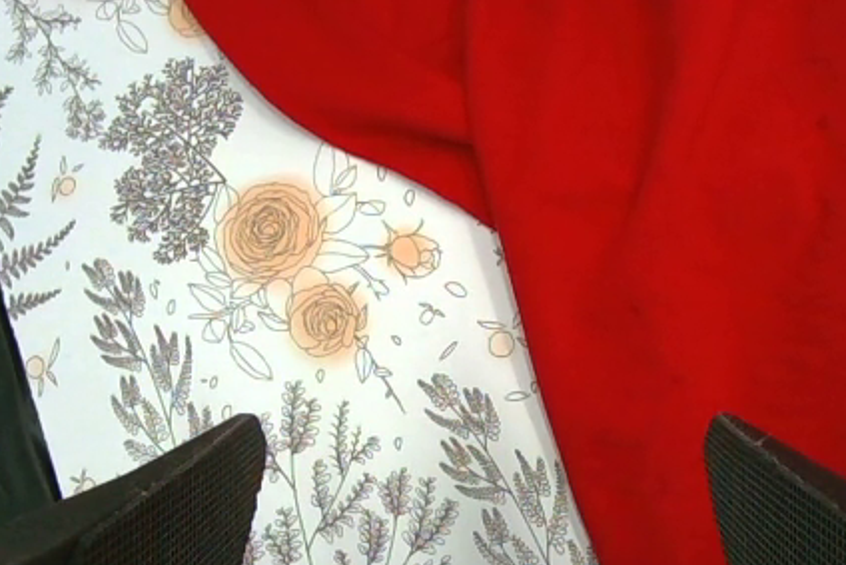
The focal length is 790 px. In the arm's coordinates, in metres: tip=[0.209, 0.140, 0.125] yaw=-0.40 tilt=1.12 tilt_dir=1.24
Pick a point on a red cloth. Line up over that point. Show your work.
Red cloth: pixel (725, 78)
Going straight down, the gripper lands at: (534, 474)
Offset right in the image ≈ 0.065 m
Offset up in the image ≈ 0.125 m
Image right, in the arm's axes = (cos(yaw), sin(yaw)) = (cos(-0.40), sin(-0.40)) = (0.921, -0.389)
Image up, in the arm's axes = (-sin(yaw), cos(yaw)) = (0.389, 0.921)
Move = offset right × image right + offset up × image up = 0.065 × (0.921, -0.389) + 0.125 × (0.389, 0.921) = (0.108, 0.090) m
Target = tip + move = (0.209, 0.140) + (0.108, 0.090) = (0.317, 0.230) m
Distance to move = √(0.108² + 0.090²) = 0.141 m
Lined up already (within 0.02 m)? 0.141 ≥ 0.02, so no
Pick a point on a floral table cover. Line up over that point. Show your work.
Floral table cover: pixel (202, 264)
Going straight down, the gripper lands at: (534, 474)
Offset right in the image ≈ -0.124 m
Offset up in the image ≈ 0.078 m
Image right, in the arm's axes = (cos(yaw), sin(yaw)) = (cos(-0.40), sin(-0.40)) = (0.921, -0.389)
Image up, in the arm's axes = (-sin(yaw), cos(yaw)) = (0.389, 0.921)
Move = offset right × image right + offset up × image up = -0.124 × (0.921, -0.389) + 0.078 × (0.389, 0.921) = (-0.084, 0.120) m
Target = tip + move = (0.209, 0.140) + (-0.084, 0.120) = (0.125, 0.260) m
Distance to move = √((-0.084)² + 0.120²) = 0.146 m
Lined up already (within 0.02 m)? 0.146 ≥ 0.02, so no
